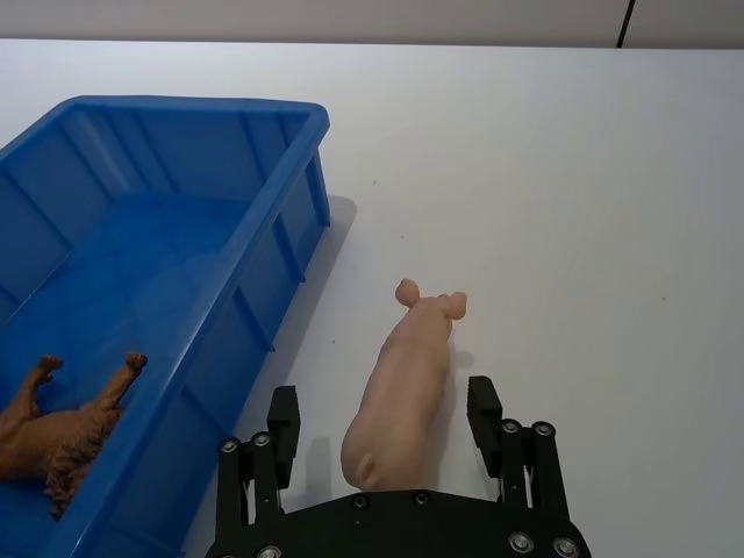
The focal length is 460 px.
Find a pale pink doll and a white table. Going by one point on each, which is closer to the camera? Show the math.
Pale pink doll: pixel (407, 385), depth ~ 16.5 cm
White table: pixel (581, 174), depth ~ 30.1 cm
Compare the depths: 16.5 < 30.1
Closer: pale pink doll
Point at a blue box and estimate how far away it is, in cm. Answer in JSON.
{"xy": [176, 107], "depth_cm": 27.0}
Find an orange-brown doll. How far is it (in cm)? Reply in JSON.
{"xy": [58, 431], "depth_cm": 18.1}
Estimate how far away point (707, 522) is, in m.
0.17
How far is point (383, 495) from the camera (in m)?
0.11
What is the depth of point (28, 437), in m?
0.18
